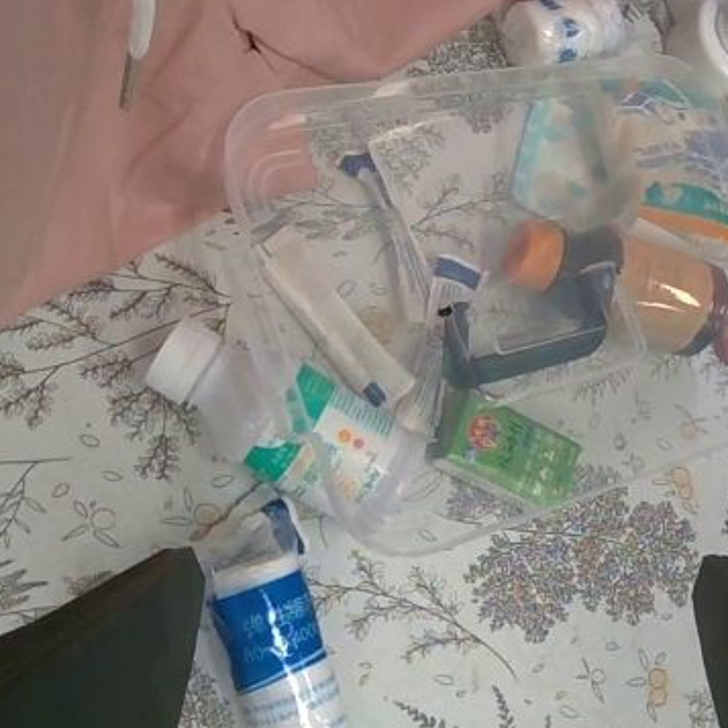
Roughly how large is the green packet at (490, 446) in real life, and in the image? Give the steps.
Real span ≈ 6.0 cm
Opposite edges: (443, 425), (571, 483)
Apparent span = sqrt((571 - 443)^2 + (483 - 425)^2) = 141 px
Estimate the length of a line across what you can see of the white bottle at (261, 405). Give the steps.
Real span ≈ 9.6 cm
Opposite edges: (164, 346), (398, 490)
Apparent span = sqrt((398 - 164)^2 + (490 - 346)^2) = 275 px
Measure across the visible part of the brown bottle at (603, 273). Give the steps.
Real span ≈ 10.2 cm
Opposite edges: (512, 234), (720, 323)
Apparent span = sqrt((720 - 512)^2 + (323 - 234)^2) = 226 px
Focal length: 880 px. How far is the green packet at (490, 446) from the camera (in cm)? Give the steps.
Distance from the camera = focal length * real span / apparent span = 880 * 6.0 / 141 = 37.4 cm
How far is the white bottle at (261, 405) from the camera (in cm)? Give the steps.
Distance from the camera = focal length * real span / apparent span = 880 * 9.6 / 275 = 30.7 cm
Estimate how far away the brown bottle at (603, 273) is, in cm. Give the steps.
Distance from the camera = focal length * real span / apparent span = 880 * 10.2 / 226 = 39.7 cm
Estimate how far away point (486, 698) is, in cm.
36.3
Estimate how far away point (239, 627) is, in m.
0.299
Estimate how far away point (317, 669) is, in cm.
30.6
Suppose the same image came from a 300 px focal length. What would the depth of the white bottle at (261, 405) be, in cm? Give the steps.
Distance from the camera = focal length * real span / apparent span = 300 * 9.6 / 275 = 10.5 cm
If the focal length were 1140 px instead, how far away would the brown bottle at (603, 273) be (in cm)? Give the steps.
Distance from the camera = focal length * real span / apparent span = 1140 * 10.2 / 226 = 51.5 cm
